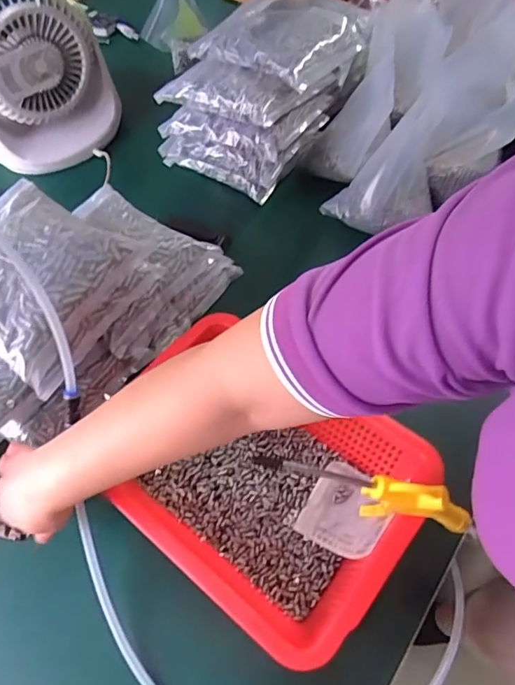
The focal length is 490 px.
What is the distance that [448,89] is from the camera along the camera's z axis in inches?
25.96

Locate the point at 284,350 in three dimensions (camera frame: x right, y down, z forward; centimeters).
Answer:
(1.5, 0.5, 27.7)

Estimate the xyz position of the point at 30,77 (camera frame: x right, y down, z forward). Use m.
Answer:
(-0.352, -0.412, 0.769)

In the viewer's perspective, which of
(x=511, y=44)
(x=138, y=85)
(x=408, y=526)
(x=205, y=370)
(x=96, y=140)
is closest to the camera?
(x=205, y=370)

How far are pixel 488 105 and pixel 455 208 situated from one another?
0.601 meters

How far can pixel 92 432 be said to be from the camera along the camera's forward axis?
34.7 centimetres

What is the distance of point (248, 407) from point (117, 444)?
3.90 inches

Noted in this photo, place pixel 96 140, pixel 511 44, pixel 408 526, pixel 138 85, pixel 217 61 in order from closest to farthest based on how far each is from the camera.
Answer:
pixel 408 526
pixel 511 44
pixel 217 61
pixel 96 140
pixel 138 85

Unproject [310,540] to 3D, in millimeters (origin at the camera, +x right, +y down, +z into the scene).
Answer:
(54, 204, 503)

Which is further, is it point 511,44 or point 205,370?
point 511,44

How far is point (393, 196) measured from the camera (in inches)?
26.23

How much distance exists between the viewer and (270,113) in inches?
27.73

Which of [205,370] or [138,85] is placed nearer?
[205,370]

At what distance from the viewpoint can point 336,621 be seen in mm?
409

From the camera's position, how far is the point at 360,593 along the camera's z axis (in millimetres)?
418

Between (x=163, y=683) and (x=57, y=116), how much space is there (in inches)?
32.70

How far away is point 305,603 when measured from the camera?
1.567 feet

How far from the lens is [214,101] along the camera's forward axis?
0.725 metres

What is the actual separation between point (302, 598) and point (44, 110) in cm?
81.4

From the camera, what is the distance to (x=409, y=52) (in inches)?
29.95

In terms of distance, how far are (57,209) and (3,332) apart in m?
0.157

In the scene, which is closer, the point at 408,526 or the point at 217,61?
the point at 408,526

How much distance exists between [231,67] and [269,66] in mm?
73
